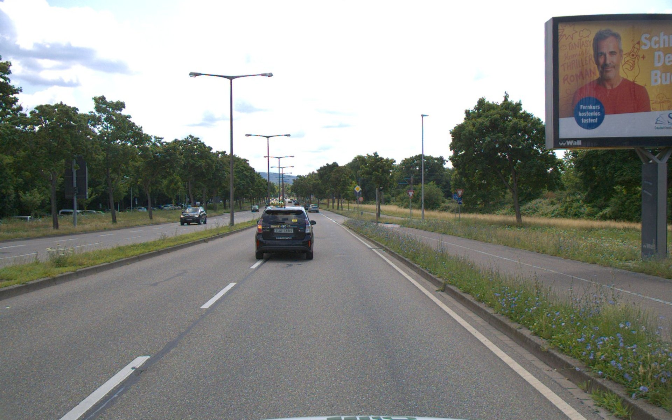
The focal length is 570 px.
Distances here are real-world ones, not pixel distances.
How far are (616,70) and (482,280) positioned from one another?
6.57 m

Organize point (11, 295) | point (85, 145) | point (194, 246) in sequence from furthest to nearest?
1. point (85, 145)
2. point (194, 246)
3. point (11, 295)

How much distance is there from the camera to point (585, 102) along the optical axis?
1281cm

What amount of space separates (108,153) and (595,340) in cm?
5025

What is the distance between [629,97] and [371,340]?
958cm

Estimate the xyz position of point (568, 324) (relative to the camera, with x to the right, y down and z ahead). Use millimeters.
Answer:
(2140, 1061, 5323)

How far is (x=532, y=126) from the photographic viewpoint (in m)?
48.4

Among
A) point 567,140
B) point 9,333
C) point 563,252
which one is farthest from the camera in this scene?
point 563,252

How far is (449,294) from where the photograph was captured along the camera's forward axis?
10312mm

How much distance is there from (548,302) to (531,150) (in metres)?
48.1

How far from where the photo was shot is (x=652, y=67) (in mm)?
12858

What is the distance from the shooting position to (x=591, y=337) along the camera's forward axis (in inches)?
212

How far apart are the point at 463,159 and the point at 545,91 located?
38088 millimetres

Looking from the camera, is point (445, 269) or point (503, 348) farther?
point (445, 269)

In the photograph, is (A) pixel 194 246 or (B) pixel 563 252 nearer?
(B) pixel 563 252

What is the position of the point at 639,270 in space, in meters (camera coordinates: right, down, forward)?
(6.21, 1.27, 11.77)

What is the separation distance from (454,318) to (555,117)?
6730 mm

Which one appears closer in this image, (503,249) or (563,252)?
(563,252)

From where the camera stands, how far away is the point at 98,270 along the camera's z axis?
1288 centimetres

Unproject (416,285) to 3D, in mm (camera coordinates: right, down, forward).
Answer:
(1521, 1528, 11460)

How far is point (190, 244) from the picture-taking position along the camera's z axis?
72.5 ft

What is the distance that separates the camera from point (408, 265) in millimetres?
15606

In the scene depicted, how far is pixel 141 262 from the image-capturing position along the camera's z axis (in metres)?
15.7
